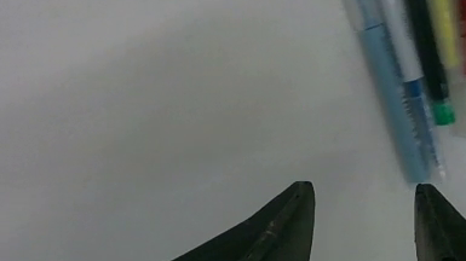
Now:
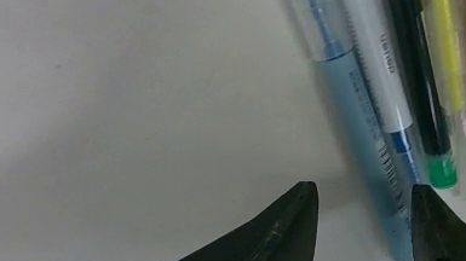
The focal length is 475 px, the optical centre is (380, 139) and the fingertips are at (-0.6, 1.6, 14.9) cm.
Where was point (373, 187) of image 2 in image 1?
[396, 121]
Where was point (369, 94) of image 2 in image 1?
[393, 54]
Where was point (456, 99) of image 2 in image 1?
[452, 58]
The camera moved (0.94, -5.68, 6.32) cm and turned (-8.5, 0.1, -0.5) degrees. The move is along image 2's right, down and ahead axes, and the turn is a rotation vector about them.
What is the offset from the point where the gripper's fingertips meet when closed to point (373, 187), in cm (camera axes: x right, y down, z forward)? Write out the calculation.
Match in image 1: (396, 121)
Lens distortion: small
Without the rotation = (396, 121) rotated by (8.5, -0.1, 0.5) degrees = (396, 50)
Disparity in y = 50 - 187 = -137 px
Pixels from centre = 50 - 139 = -89 px
Depth = (focal length × move down - pixels from centre × move ahead) / disparity = (475 × (-5.68) - (-89) × 6.32) / (-137) = (-2698 - (-562.48)) / (-137) = -2135.52 / (-137) = 15.6 cm
Right of the camera = (x - centre x) × depth / focal length = (373 - 380) × 15.6 / 475 = -0.2 cm
Down from the camera = (y - centre y) × depth / focal length = (187 - 139) × 15.6 / 475 = 1.6 cm
Offset = (right, down, depth) - fingertips = (-0.2, 1.6, 15.6) - (-0.6, 1.6, 14.9) = (0.4, 0.0, 0.7) cm
Between the fingers? yes
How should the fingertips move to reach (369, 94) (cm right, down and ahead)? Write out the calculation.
Match in image 1: (393, 54)
Lens distortion: small
Without the rotation = (393, 54) rotated by (8.5, -0.1, 0.5) degrees = (394, -21)
Disparity in y = -21 - 94 = -115 px
Pixels from centre = -21 - 139 = -160 px
Depth = (focal length × move down - pixels from centre × move ahead) / disparity = (475 × (-5.68) - (-160) × 6.32) / (-115) = (-2698 - (-1011.2)) / (-115) = -1686.8 / (-115) = 14.7 cm
Right of the camera = (x - centre x) × depth / focal length = (369 - 380) × 14.7 / 475 = -0.3 cm
Down from the camera = (y - centre y) × depth / focal length = (94 - 139) × 14.7 / 475 = -1.4 cm
Offset = (right, down, depth) - fingertips = (-0.3, -1.4, 14.7) - (-0.6, 1.6, 14.9) = (0.3, -3.0, -0.2) cm
Between the fingers? no
